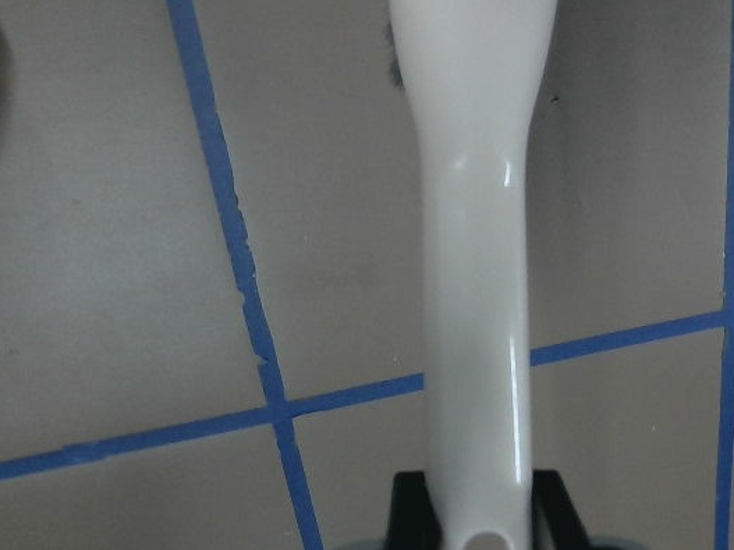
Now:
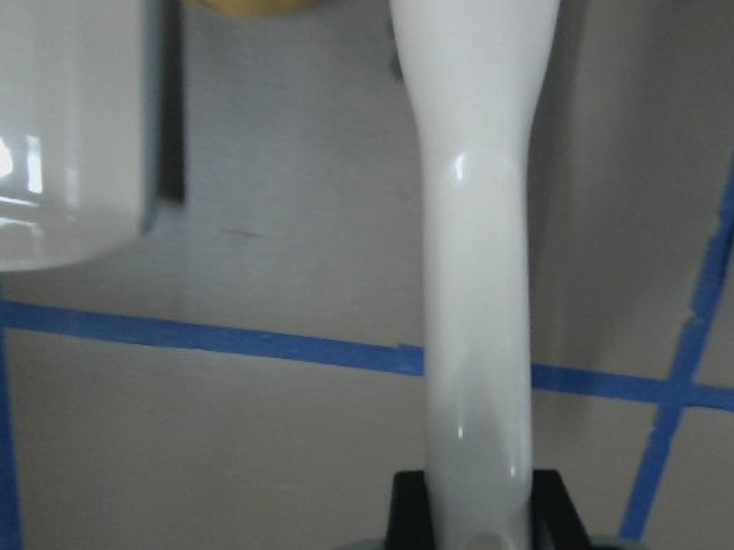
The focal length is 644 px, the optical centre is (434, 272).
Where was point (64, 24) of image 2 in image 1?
out of view
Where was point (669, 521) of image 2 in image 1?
[334, 500]
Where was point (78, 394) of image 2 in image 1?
out of view
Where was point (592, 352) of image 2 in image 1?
[207, 408]
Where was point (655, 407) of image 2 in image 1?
[275, 428]
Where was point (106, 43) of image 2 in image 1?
out of view
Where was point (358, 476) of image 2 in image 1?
[87, 545]
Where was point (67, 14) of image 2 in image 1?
out of view
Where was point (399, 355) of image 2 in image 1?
[69, 455]
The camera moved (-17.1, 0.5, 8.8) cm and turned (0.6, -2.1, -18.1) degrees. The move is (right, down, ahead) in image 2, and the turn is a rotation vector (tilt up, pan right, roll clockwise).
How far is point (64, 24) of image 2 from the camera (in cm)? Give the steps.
In image 1: out of view, so can't triangulate
Estimated depth ≈ 18.5 cm
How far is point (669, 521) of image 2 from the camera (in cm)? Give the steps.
In image 1: (334, 500)
Lens distortion: small
With the camera's turn undone = (334, 500) rotated by (-0.6, 2.1, 18.1) degrees = (291, 467)
Shift in x = 291 − 669 = -378 px
Pixels from centre = 291 − 434 = -143 px
Depth = (focal length × move right − pixels from centre × move ahead) / shift = (644 × (-17.1) − (-143) × 8.8) / (-378) = (-11012.4 − (-1258.4)) / (-378) = -9754 / (-378) = 25.8 cm
